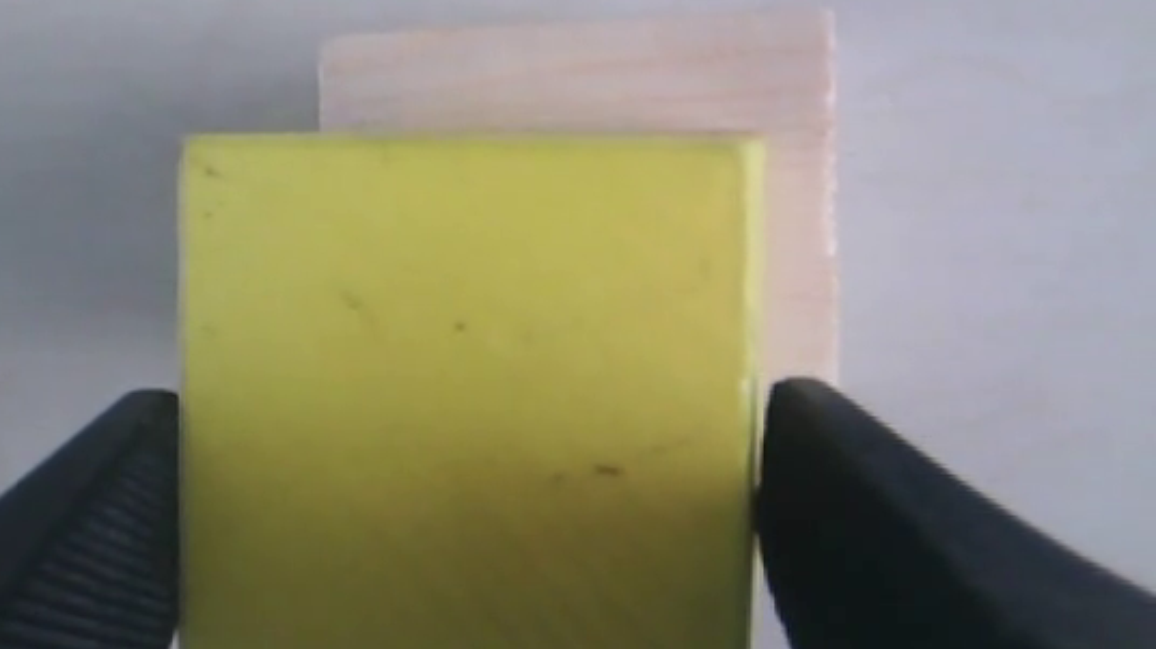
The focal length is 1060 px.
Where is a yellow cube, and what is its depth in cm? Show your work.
Location: (469, 350)
Edge pixels: (185, 429), (754, 433)
Size in pixels = √((754 − 185)² + (433 − 429)²) = 569 px
Real size ≈ 5.5 cm
Depth = focal length × real size ÷ size in pixels = 1060 × 5.5 ÷ 569 = 10.2 cm
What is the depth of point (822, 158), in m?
0.152
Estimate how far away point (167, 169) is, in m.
0.278
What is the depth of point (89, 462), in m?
0.093
